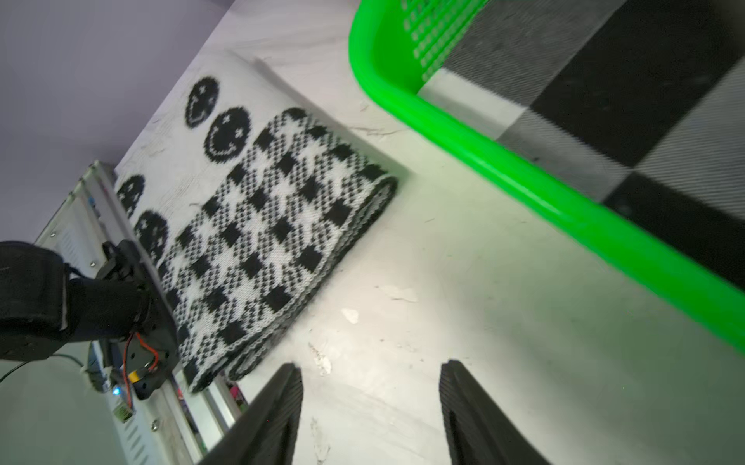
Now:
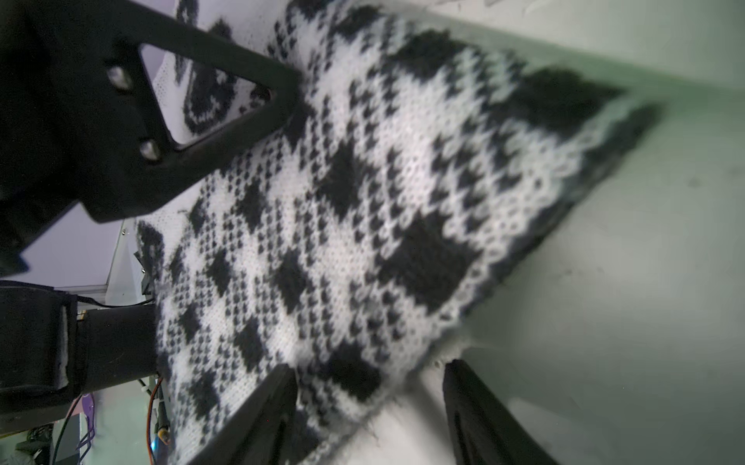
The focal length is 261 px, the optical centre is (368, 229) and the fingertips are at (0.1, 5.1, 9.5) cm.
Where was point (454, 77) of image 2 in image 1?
[349, 161]
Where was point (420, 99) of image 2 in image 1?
[339, 166]
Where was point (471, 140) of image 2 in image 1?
[352, 180]
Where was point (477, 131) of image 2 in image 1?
[353, 177]
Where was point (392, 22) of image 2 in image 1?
[331, 136]
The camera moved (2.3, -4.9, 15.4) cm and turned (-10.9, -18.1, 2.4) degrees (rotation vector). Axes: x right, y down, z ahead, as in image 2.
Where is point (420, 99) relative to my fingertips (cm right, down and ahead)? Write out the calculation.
In image 1: (339, 166)
Lens distortion: small
Without the rotation = (339, 166) rotated by (10.9, 18.1, -2.4) degrees = (419, 108)
Parallax in y = 108 - 99 = 9 px, too small to triangulate
Estimated depth ~ 8.6 cm
Right of the camera ~ 1.7 cm
Down from the camera ~ -4.0 cm
From the fingertips = (right, down, depth) - fingertips = (1.7, -4.0, 8.6) - (0.1, 5.1, 9.5) = (1.6, -9.1, -0.9) cm
Between the fingers? no
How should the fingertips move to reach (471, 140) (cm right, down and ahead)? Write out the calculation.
In image 1: (352, 180)
Lens distortion: small, but non-square pixels can throw off triangulation
Estimated depth ~ 7.7 cm
Right of the camera ~ 3.0 cm
Down from the camera ~ -2.4 cm
From the fingertips = (right, down, depth) - fingertips = (3.0, -2.4, 7.7) - (0.1, 5.1, 9.5) = (2.9, -7.5, -1.8) cm
Between the fingers? no
